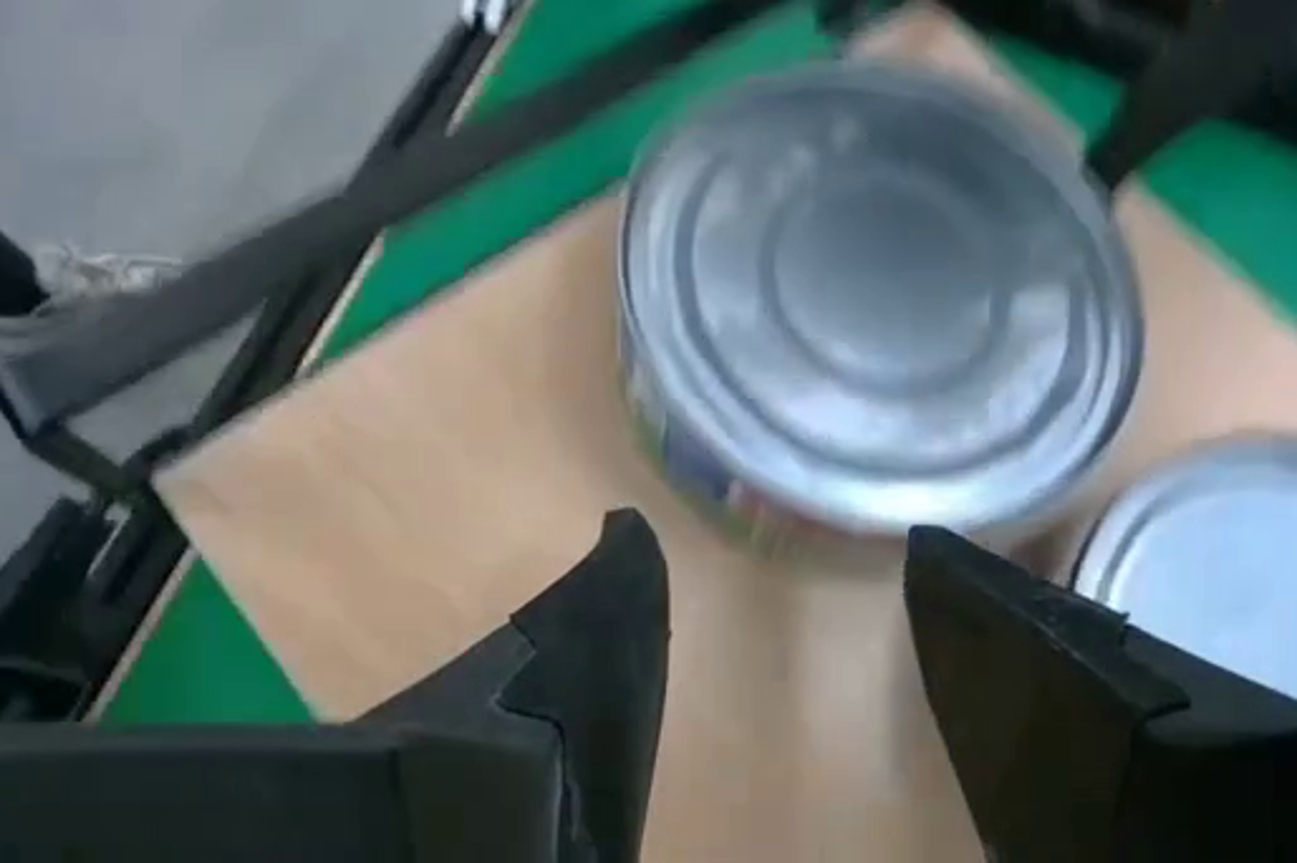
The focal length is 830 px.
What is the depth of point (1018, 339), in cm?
12.7
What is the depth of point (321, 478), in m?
0.135
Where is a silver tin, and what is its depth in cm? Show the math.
Position in the image: (884, 321)
Edges: (622, 299), (1136, 299)
Size in the image = 1136 - 622 = 514 px
Real size ~ 8.2 cm
Distance = focal length * real size / size in the image = 830 * 8.2 / 514 = 13.2 cm
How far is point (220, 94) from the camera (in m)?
1.127
